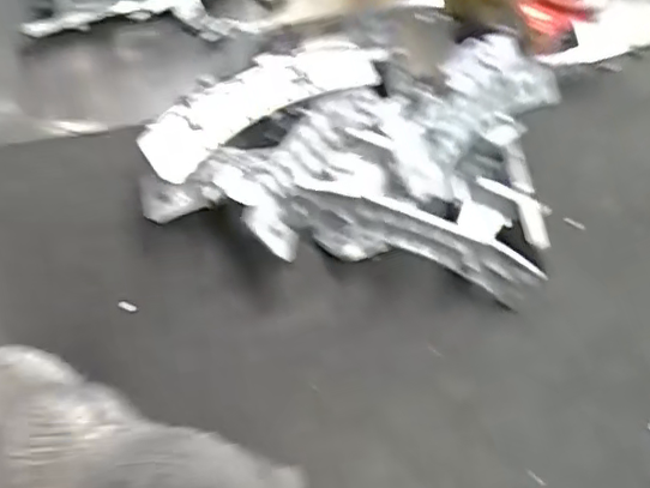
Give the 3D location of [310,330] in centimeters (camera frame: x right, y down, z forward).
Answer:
(-0.9, 5.0, 41.0)

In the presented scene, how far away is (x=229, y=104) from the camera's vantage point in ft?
1.397

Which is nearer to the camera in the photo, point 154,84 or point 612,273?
point 612,273

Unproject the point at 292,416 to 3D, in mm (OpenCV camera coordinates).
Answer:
(-17, 91, 371)

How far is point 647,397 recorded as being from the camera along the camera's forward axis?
1.298 ft

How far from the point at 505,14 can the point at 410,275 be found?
0.998 feet

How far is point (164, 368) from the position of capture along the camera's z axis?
38.5 centimetres

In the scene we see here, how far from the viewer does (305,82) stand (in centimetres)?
45.1

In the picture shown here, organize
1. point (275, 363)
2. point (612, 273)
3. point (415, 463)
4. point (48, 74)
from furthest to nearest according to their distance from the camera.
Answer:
point (48, 74)
point (612, 273)
point (275, 363)
point (415, 463)

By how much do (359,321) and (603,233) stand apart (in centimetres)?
18.1

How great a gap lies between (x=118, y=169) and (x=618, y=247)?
33.2cm

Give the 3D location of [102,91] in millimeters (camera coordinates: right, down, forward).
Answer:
(-163, -110, 535)

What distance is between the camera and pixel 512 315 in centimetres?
42.1

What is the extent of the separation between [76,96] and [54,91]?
0.054ft

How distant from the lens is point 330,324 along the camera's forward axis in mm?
413

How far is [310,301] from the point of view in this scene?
0.423m

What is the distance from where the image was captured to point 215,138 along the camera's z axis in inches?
16.43

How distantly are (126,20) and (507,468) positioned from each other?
1.454ft

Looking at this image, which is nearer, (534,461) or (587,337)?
(534,461)

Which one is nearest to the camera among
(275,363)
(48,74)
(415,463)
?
(415,463)

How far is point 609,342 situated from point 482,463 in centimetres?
11.3

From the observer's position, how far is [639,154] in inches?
21.09

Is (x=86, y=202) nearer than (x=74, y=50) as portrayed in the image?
Yes
